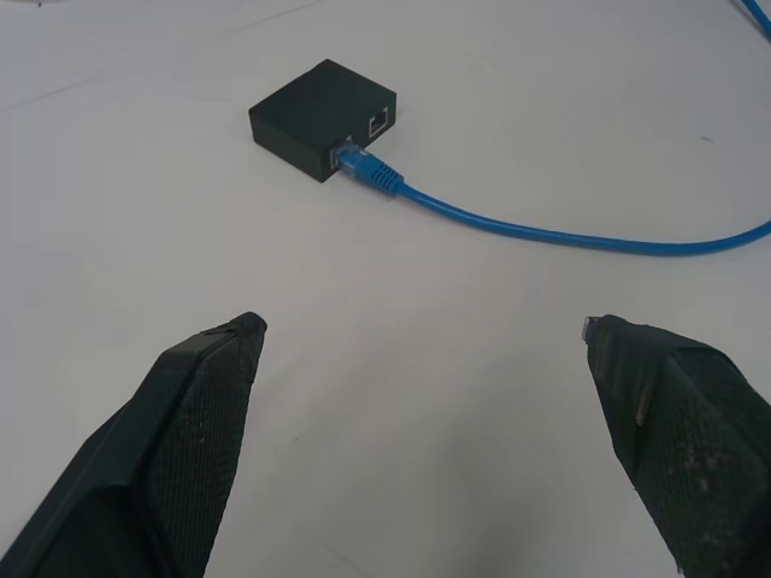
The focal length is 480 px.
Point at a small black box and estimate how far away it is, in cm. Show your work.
Location: (328, 107)
Edge pixels: (275, 154), (367, 79)
Span in the image = √((367 − 275)² + (154 − 79)²) = 119 px
Actual span ≈ 5.6 cm
Distance from the camera = focal length × actual span ÷ span in the image = 480 × 5.6 ÷ 119 = 22.6 cm
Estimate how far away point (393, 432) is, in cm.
14.4
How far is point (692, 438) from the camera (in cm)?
6.6
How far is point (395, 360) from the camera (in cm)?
16.1
